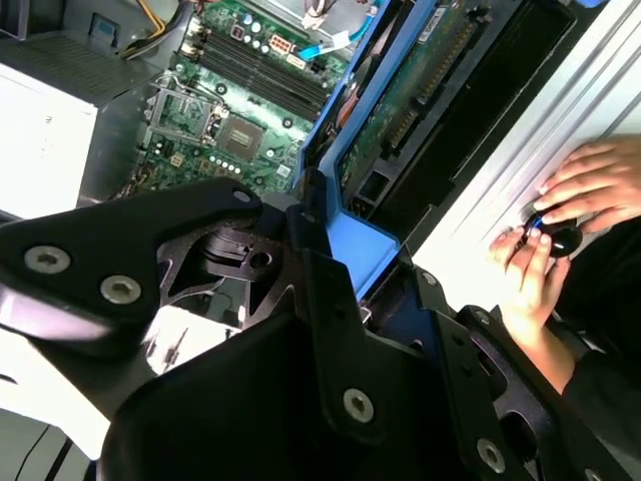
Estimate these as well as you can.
Grasp planning: width of the processor chip at pixel (238, 137)? Tell me briefly.
=> About 4.2 centimeters.
